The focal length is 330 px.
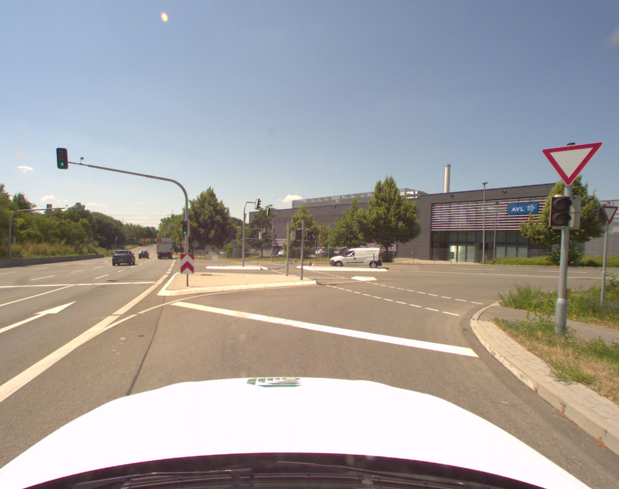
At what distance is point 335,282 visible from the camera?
60.0 ft

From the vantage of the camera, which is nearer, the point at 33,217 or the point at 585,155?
the point at 585,155

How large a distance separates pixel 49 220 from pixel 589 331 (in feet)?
202

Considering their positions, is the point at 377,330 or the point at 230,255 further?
the point at 230,255

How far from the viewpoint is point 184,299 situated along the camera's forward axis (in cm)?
985

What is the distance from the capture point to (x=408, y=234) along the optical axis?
39058 mm

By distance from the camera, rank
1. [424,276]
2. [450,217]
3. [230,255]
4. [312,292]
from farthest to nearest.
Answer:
[230,255] > [450,217] > [424,276] > [312,292]

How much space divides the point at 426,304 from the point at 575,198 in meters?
29.5

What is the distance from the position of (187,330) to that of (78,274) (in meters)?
19.1

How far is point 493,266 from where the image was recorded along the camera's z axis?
3349 centimetres

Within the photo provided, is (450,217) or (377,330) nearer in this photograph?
(377,330)

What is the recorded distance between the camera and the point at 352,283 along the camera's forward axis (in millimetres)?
18184

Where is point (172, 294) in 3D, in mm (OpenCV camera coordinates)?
(-4679, 1667, 10599)

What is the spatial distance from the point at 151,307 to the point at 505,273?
26.8 meters

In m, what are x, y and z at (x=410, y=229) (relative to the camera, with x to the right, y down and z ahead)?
(11.10, -1.69, 39.10)

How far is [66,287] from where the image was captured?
1266cm

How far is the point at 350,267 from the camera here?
28973 millimetres

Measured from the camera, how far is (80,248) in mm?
56392

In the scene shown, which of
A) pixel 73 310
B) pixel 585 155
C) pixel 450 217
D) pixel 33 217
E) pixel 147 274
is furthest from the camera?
pixel 450 217

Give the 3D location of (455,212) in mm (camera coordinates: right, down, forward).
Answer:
(24135, -5267, 59388)

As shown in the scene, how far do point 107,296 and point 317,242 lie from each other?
35.0m

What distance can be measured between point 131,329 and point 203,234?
44.6 metres

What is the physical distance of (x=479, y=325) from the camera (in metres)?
7.26
